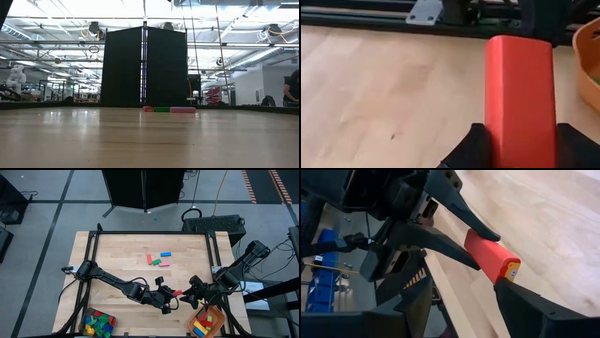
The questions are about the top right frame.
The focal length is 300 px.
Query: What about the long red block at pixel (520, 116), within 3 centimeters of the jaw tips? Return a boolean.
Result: True
